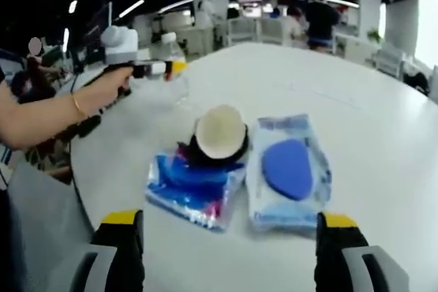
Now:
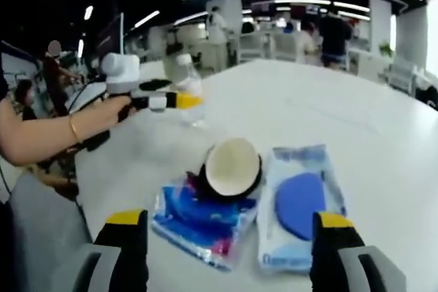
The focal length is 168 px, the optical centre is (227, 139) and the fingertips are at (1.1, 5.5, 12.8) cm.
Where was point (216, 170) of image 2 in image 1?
[205, 134]
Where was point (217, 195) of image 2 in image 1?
[207, 159]
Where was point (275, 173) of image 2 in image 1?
[261, 140]
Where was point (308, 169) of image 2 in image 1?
[292, 136]
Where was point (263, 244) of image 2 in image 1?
[253, 202]
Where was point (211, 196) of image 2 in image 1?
[201, 162]
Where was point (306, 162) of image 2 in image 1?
[290, 130]
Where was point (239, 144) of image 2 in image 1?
[226, 110]
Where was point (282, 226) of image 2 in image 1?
[270, 186]
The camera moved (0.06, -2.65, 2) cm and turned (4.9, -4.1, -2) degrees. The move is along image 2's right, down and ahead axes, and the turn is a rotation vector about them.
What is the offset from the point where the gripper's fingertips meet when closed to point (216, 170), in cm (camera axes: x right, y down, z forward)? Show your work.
Same point in image 1: (205, 134)
Lens distortion: small
With the camera's turn undone = (205, 134) rotated by (-4.9, 4.1, 2) degrees = (217, 148)
Disparity in y = 148 - 170 = -22 px
Pixels from centre = 148 - 139 = 9 px
Depth = (focal length * move down - pixels from centre * move ahead) / disparity = (168 * (-2.65) - 9 * 2) / (-22) = (-445.2 - 18) / (-22) = -463.2 / (-22) = 21.1 cm
Right of the camera = (x - centre x) * depth / focal length = (216 - 227) * 21.1 / 168 = -1.4 cm
Down from the camera = (y - centre y) * depth / focal length = (170 - 139) * 21.1 / 168 = 3.9 cm
Offset = (right, down, depth) - fingertips = (-1.4, 3.9, 21.1) - (1.1, 5.5, 12.8) = (-2.5, -1.6, 8.3) cm
If I closed now, would that point be between the fingertips? no
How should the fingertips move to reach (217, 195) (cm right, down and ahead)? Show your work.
Same point in image 1: (207, 159)
Lens distortion: too large to triangulate
Depth ~ 23.7 cm
Right of the camera ~ -1.4 cm
Down from the camera ~ 8.2 cm
Offset = (right, down, depth) - fingertips = (-1.4, 8.2, 23.7) - (1.1, 5.5, 12.8) = (-2.5, 2.7, 10.9) cm
If I closed now, would that point be between the fingertips? no
